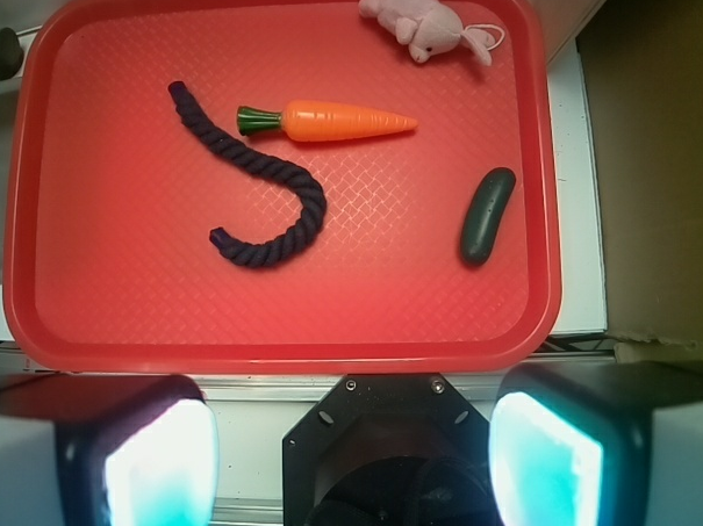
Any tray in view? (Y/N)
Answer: Y.
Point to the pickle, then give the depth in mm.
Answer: column 487, row 216, 269 millimetres
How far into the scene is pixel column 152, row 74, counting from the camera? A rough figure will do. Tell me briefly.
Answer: The camera sees pixel column 152, row 74 at a depth of 294 millimetres.
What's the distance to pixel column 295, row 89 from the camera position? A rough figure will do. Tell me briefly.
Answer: From the lens, pixel column 295, row 89 is about 295 millimetres away.
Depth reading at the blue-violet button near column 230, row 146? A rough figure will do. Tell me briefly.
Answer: I can't answer that: there isn't a blue-violet button in the photo.
